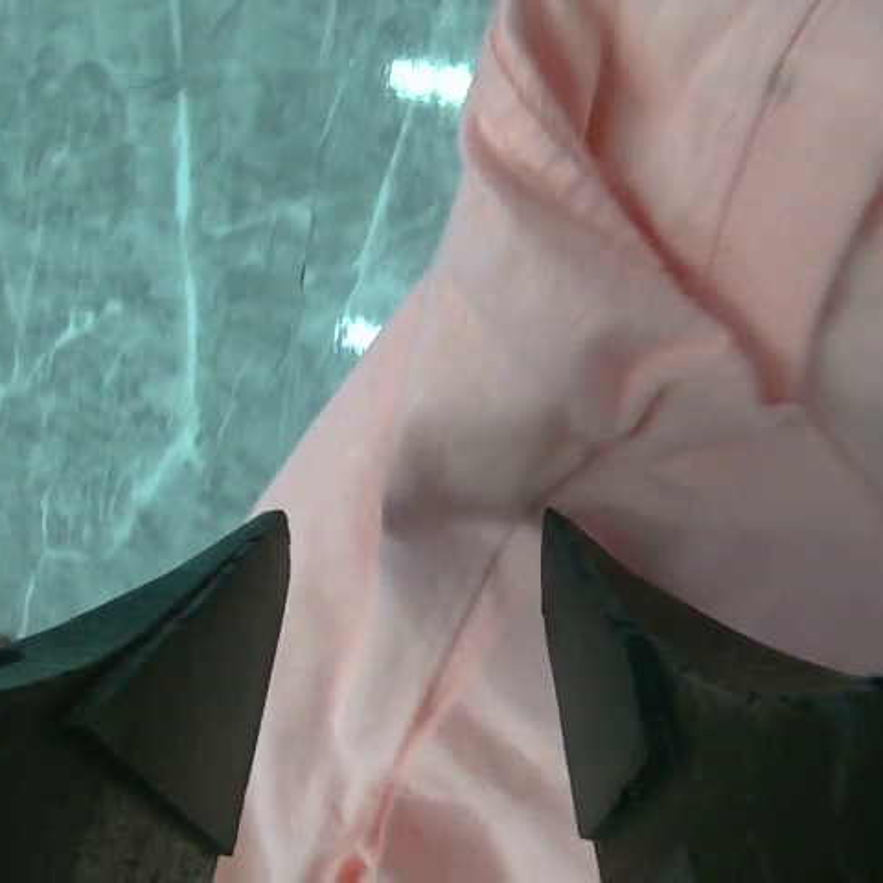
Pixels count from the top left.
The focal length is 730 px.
distance from camera to the cloth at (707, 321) (centimetres) = 12.0
sideways alignment to the cloth (centimetres; count right as positive) = 5.0
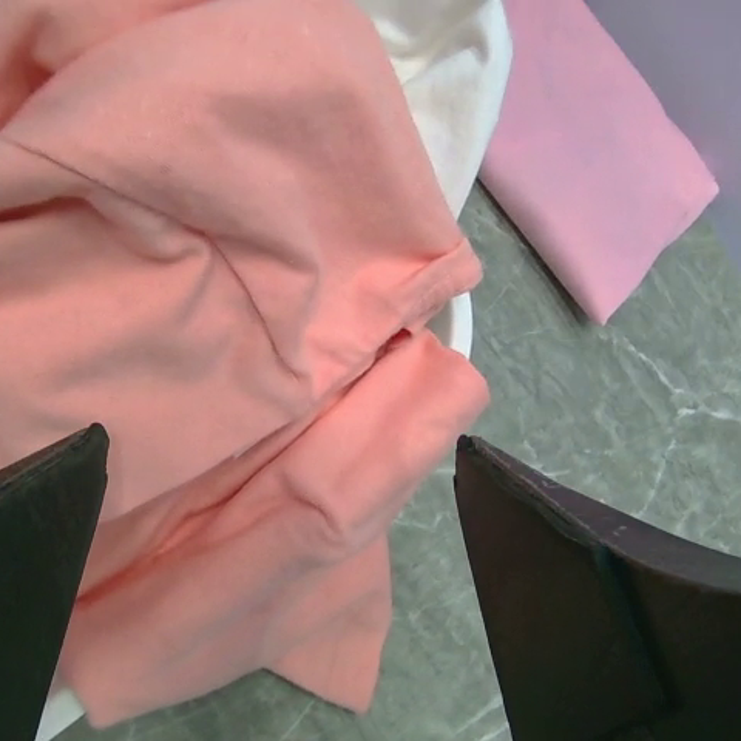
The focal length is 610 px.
distance from camera to the marble (centimetres) = 43.1
sideways alignment to the marble (centimetres; use signs: + is right) = 26.1
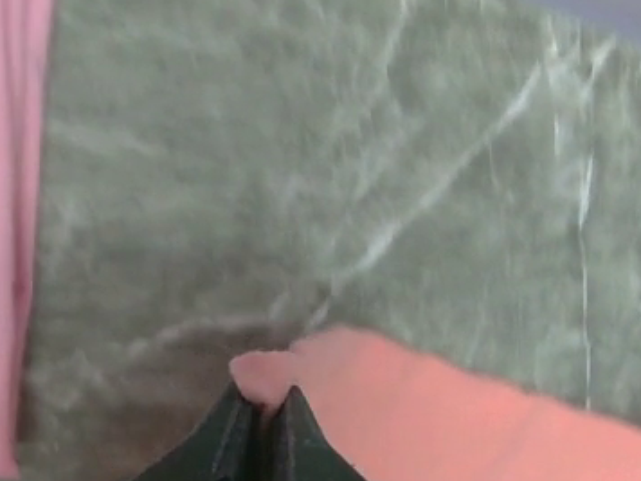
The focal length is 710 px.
distance from camera to the marble (centimetres) = 26.5
sideways alignment to the marble (centimetres; count right as positive) = 0.9
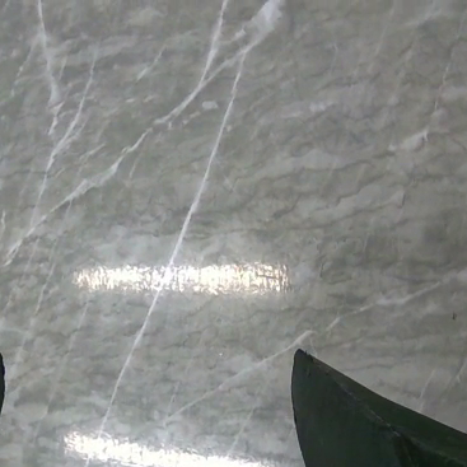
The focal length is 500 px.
distance from camera to the marble (centimetres) = 28.6
